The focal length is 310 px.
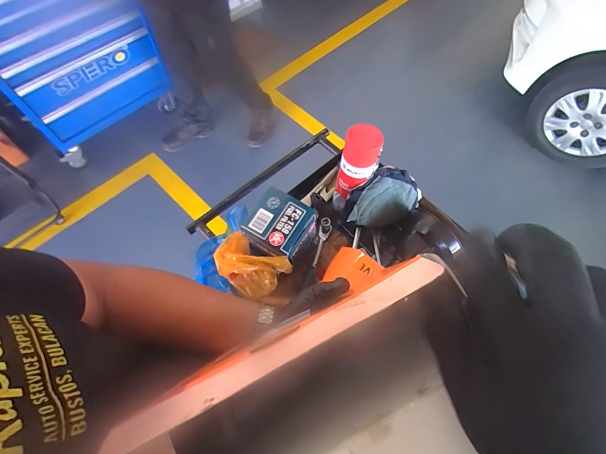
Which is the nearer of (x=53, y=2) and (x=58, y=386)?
(x=58, y=386)

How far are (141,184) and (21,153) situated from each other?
0.67 m

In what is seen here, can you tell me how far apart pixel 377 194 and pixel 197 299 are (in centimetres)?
39.3

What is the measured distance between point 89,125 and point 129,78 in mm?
326

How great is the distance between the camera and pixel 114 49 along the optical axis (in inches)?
57.41

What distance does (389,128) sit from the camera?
2.19 meters

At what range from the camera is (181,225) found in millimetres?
1732

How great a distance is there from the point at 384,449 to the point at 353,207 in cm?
49.5

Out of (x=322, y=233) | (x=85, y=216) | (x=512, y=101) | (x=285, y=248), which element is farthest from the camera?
(x=512, y=101)

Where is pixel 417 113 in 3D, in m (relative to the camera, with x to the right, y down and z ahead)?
(0.775, -0.772, 2.132)

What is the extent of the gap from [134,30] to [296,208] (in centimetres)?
144.1

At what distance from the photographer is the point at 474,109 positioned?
2.01 metres

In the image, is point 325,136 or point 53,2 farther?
point 53,2

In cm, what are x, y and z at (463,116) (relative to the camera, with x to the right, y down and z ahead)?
(103.5, -71.6, 202.4)

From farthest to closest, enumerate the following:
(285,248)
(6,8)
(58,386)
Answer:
(6,8) > (285,248) > (58,386)

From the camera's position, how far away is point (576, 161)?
5.926ft

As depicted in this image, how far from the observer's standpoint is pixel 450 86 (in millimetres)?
2102

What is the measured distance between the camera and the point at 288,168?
819 mm

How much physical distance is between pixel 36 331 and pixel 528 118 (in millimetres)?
2335

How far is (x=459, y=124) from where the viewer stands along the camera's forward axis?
80.44 inches

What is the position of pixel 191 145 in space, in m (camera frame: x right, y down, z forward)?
(-0.662, -0.484, 1.854)

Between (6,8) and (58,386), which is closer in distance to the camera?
(58,386)

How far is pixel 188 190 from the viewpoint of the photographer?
5.712 ft
